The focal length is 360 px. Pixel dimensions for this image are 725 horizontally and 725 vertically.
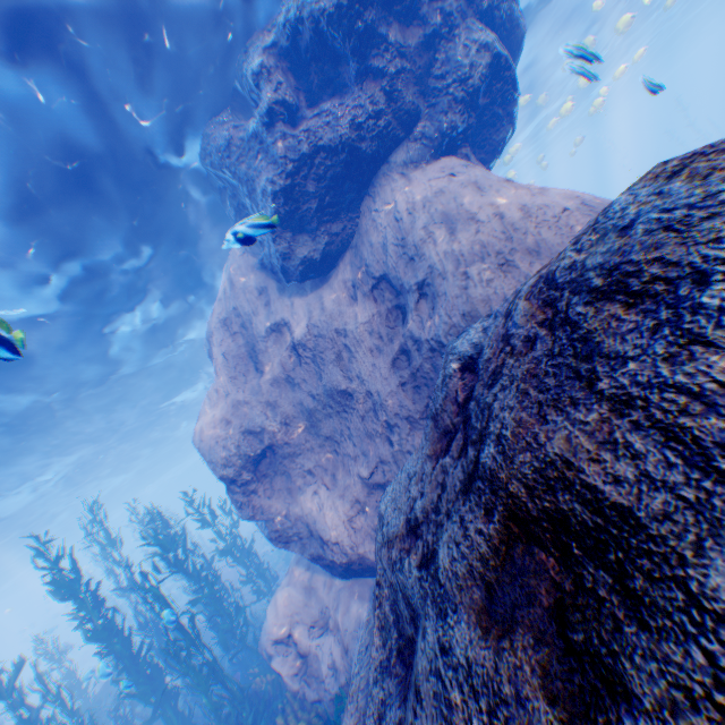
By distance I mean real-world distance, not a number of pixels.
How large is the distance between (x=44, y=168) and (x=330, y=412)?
7.34 m

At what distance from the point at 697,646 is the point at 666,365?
2.59ft

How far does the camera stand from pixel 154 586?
343 inches

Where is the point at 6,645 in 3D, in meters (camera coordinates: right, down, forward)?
(-43.89, 34.82, 44.66)

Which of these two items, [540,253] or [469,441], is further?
[540,253]

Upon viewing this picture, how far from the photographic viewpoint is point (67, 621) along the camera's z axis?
47094 mm

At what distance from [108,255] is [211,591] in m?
9.75

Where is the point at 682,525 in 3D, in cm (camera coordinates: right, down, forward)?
(91, 46, 103)

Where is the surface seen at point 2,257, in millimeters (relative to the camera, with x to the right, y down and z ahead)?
(-7899, -2301, 7961)

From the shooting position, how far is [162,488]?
68.6 m

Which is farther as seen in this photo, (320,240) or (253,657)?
(253,657)

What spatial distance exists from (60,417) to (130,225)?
37.7ft

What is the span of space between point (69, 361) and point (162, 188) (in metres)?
7.90

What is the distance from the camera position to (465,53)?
6.59 m

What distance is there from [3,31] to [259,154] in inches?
151

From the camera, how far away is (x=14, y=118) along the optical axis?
6.03 metres

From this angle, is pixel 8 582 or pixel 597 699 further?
pixel 8 582

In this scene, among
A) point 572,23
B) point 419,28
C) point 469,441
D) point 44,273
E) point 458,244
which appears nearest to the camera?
point 469,441

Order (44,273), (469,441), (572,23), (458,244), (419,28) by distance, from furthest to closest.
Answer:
(572,23)
(44,273)
(419,28)
(458,244)
(469,441)

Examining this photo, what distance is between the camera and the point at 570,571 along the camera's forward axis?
130cm

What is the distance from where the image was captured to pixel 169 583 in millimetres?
36438

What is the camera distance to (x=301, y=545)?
25.3 feet

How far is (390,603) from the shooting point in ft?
9.85
